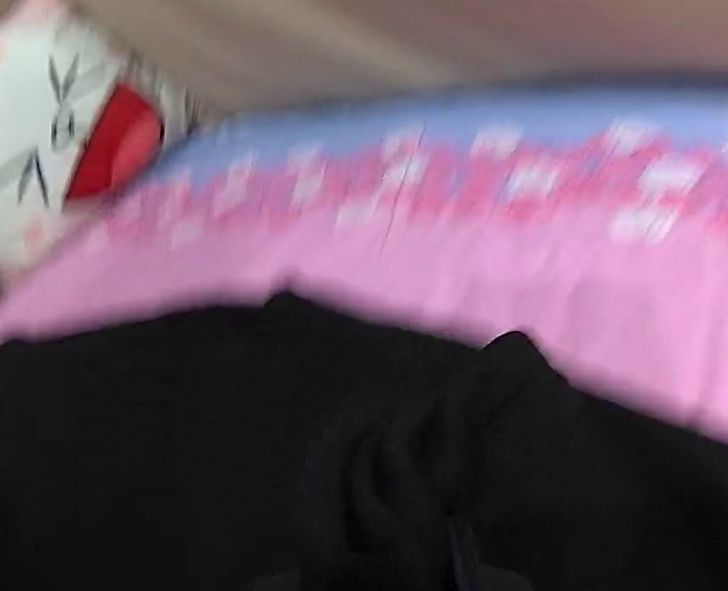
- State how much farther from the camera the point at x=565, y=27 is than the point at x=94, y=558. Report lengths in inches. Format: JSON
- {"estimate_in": 7.4}
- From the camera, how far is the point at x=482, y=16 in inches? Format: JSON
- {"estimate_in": 15.4}
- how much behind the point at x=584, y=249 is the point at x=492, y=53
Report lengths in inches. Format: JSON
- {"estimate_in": 6.4}
